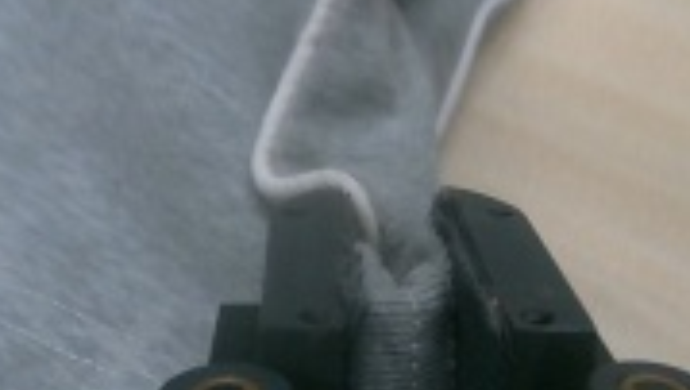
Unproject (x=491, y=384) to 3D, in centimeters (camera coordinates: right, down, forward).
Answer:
(1.3, 1.7, 7.8)

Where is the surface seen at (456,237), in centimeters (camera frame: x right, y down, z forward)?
(1.3, 0.5, 9.6)

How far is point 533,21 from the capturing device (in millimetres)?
177

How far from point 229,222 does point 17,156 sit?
0.130 ft

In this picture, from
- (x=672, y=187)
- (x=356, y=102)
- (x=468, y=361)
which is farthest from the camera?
(x=672, y=187)

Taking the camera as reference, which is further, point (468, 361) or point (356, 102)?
point (356, 102)

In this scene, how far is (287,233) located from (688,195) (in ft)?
0.32

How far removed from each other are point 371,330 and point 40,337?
5.0 centimetres

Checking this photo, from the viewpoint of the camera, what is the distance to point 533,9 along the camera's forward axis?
0.583 ft

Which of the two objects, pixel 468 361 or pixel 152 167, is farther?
pixel 152 167

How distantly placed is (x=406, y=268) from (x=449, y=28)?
8.2 centimetres

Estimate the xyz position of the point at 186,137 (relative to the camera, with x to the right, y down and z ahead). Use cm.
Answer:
(-2.6, -0.9, 13.4)

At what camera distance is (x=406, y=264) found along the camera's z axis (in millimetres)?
98

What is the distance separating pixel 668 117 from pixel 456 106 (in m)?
0.04

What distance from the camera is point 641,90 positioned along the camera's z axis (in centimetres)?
17.1

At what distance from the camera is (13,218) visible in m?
0.13

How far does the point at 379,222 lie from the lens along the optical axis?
4.11 inches

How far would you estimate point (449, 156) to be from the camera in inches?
6.33

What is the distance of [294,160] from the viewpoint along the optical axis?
11.7cm

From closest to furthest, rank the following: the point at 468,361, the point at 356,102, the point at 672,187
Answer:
the point at 468,361 < the point at 356,102 < the point at 672,187

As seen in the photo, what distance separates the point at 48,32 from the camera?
15.2cm

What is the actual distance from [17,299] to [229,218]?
0.03 meters
